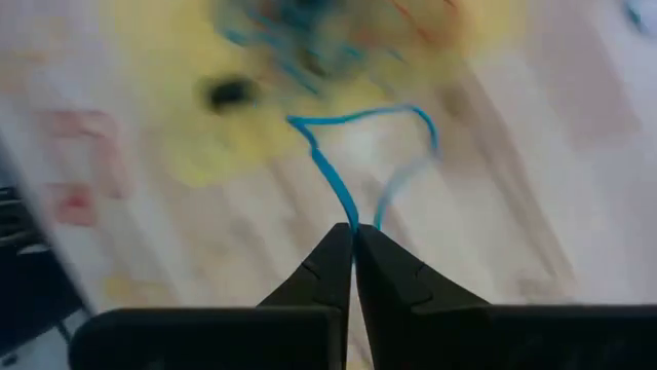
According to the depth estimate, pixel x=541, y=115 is 23.6 cm from the camera.
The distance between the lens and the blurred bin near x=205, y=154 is 32.3 cm.
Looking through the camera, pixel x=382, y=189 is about 28.0 cm away.
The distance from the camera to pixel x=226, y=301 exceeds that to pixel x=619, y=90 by 13.4 cm.
